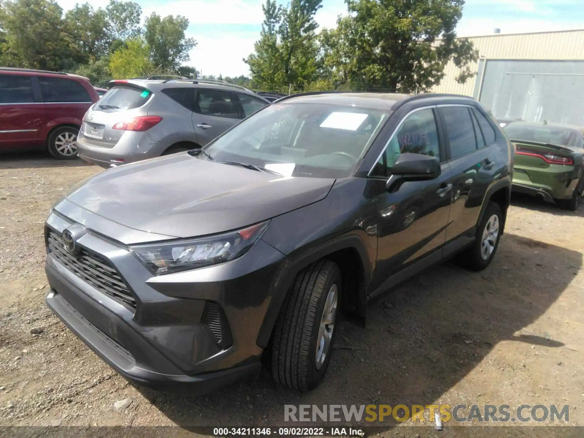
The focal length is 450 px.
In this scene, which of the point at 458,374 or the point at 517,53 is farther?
the point at 517,53

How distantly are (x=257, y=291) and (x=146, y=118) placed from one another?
461cm

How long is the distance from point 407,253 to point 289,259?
1345 mm

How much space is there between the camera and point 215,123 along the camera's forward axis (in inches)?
267

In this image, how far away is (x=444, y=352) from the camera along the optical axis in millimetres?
3191

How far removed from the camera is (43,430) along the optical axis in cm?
222

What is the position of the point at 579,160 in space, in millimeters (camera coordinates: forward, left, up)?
(7488, -4835, 989)

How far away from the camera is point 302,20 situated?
35.7m

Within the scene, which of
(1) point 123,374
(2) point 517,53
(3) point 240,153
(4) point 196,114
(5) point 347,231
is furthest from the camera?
(2) point 517,53

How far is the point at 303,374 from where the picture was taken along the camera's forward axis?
2432 millimetres

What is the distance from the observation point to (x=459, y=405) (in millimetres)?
2648

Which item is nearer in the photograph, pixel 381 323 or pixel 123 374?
pixel 123 374

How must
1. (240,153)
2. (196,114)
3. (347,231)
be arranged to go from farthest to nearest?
(196,114)
(240,153)
(347,231)

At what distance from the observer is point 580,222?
7258mm

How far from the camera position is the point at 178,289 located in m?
1.97

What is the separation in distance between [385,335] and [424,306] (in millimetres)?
697

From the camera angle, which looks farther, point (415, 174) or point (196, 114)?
point (196, 114)

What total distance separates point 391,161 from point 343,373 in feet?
4.69

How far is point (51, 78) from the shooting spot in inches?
347

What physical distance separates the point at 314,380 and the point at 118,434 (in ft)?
3.50

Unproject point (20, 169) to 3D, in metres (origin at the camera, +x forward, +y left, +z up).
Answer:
(7.96, 4.85, 0.88)

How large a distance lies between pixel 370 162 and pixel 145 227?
147 centimetres

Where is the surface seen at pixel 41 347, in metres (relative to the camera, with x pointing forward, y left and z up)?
(2.86, 1.60, -0.83)
